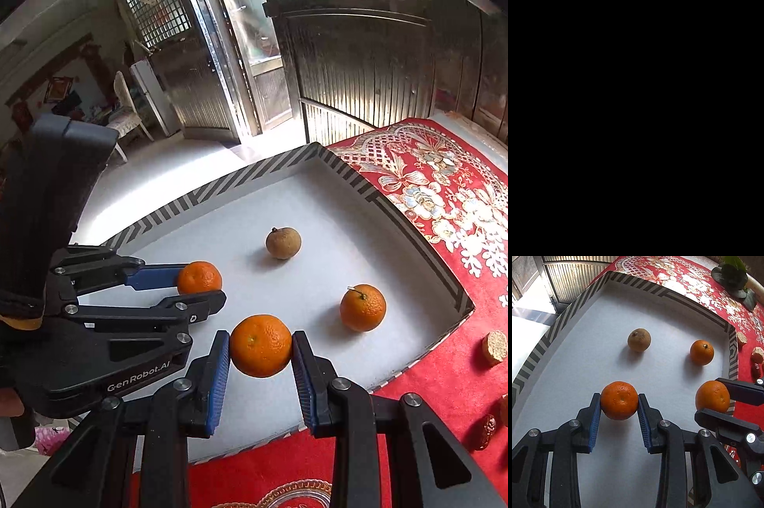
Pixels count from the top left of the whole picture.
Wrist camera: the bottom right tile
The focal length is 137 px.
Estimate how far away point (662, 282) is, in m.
0.23
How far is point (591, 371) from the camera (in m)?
0.15
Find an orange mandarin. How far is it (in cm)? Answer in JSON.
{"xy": [619, 400], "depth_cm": 10.4}
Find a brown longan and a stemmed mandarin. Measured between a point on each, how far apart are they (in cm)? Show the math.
Brown longan: pixel (639, 339), depth ~ 14.5 cm
Stemmed mandarin: pixel (701, 352), depth ~ 13.9 cm
Gap in the image plane ~ 7.6 cm
Depth gap = 14.5 - 13.9 = 0.6 cm
Straight-line distance = sqrt(gap in the image plane**2 + depth gap**2) = sqrt(7.6**2 + 0.6**2) = 7.6 cm
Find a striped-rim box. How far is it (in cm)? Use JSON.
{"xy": [531, 357], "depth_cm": 12.5}
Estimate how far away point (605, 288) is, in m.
0.20
